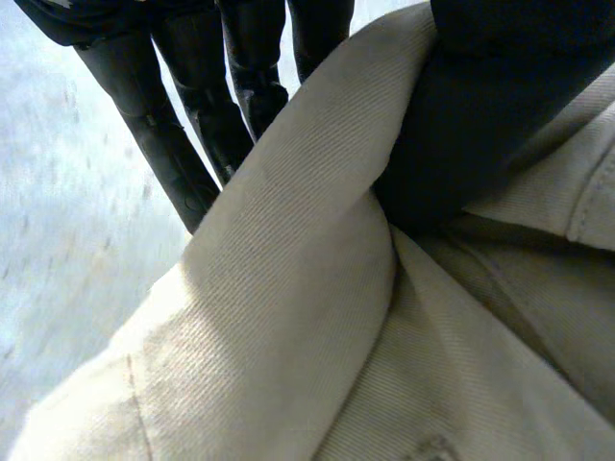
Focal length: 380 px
### How far is the point at (102,287) from me, looking through this camera (cm)?
56.8 centimeters

### Report the depth value at the point at (79,334). Measure in cm.
54.4 centimeters

### depth of the point at (74,334)
Measure in cm.
54.4 centimeters

### distance from camera to the point at (36,363) (cm)?
53.0 centimeters

